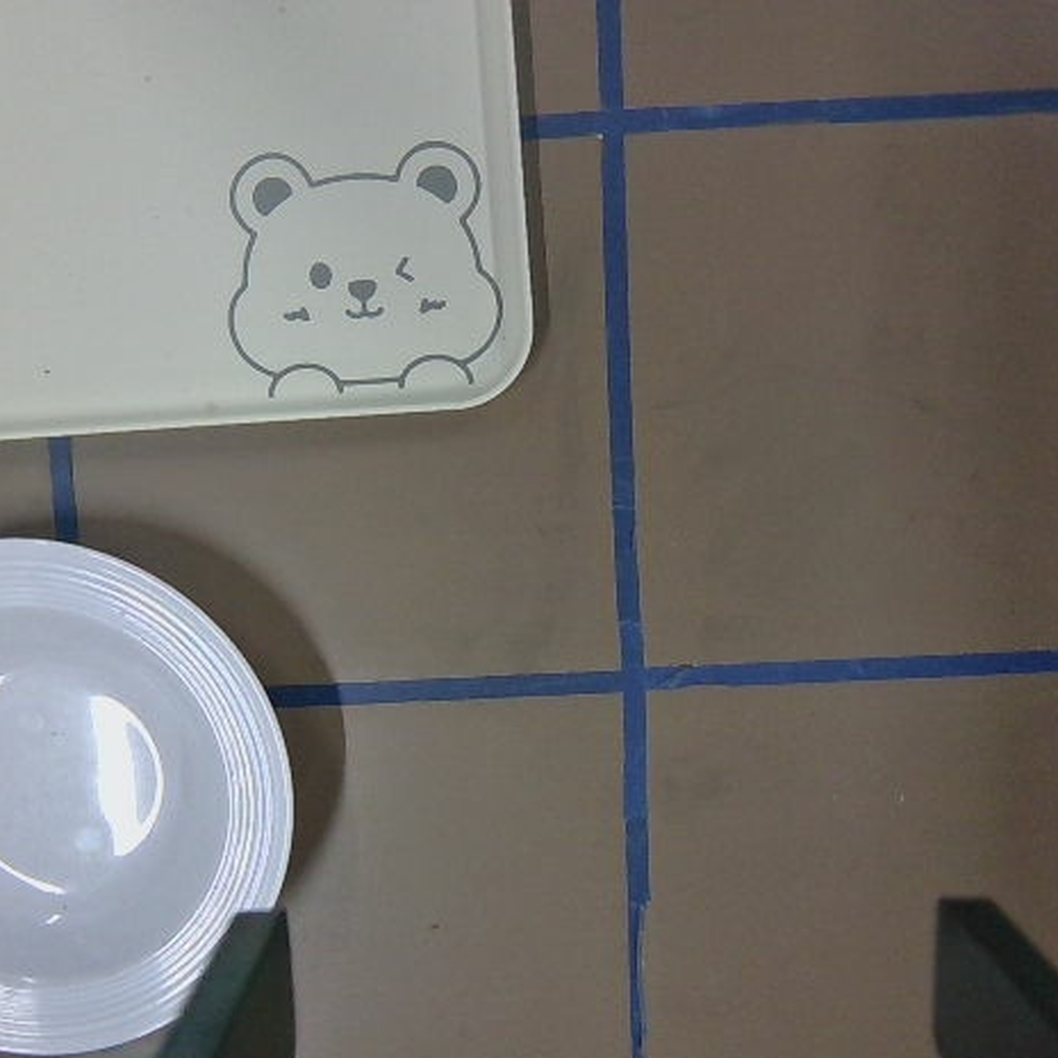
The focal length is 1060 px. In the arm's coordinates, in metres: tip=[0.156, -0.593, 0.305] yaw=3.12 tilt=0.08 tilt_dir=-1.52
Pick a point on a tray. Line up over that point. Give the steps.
Tray: pixel (137, 208)
Where the gripper would land: (562, 652)
Error right in the image: about -0.176 m
Error up in the image: about 0.194 m
Image right, in the arm's axes = (cos(yaw), sin(yaw)) = (cos(3.12), sin(3.12)) = (-1.000, 0.022)
Image up, in the arm's axes = (-sin(yaw), cos(yaw)) = (-0.022, -1.000)
Move = error right * image right + error up * image up = -0.176 * (-1.000, 0.022) + 0.194 * (-0.022, -1.000) = (0.172, -0.198) m
New position = tip + move = (0.156, -0.593) + (0.172, -0.198) = (0.328, -0.791) m
Distance to move = sqrt(0.172^2 + (-0.198)^2) = 0.262 m
Already lined up (within 0.02 m)? 0.262 >= 0.02, so no
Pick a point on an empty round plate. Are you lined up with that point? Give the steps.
Empty round plate: pixel (21, 797)
Where the gripper would land: (562, 652)
Error right in the image: about -0.244 m
Error up in the image: about -0.060 m
Image right, in the arm's axes = (cos(yaw), sin(yaw)) = (cos(3.12), sin(3.12)) = (-1.000, 0.022)
Image up, in the arm's axes = (-sin(yaw), cos(yaw)) = (-0.022, -1.000)
Move = error right * image right + error up * image up = -0.244 * (-1.000, 0.022) + (-0.060) * (-0.022, -1.000) = (0.245, 0.055) m
New position = tip + move = (0.156, -0.593) + (0.245, 0.055) = (0.401, -0.538) m
Distance to move = sqrt(0.245^2 + 0.055^2) = 0.251 m
Lined up (within 0.02 m)? 0.251 >= 0.02, so no
